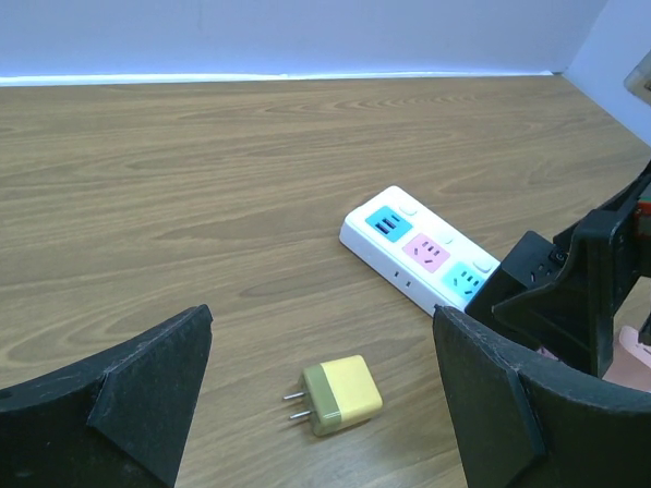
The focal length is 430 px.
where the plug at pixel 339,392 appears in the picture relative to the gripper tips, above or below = below
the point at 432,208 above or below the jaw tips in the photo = above
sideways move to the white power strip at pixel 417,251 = 7.3 centimetres right
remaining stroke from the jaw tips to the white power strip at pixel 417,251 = 15.8 centimetres
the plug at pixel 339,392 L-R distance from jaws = 0.6 centimetres right
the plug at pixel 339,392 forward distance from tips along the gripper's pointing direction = 2.8 centimetres
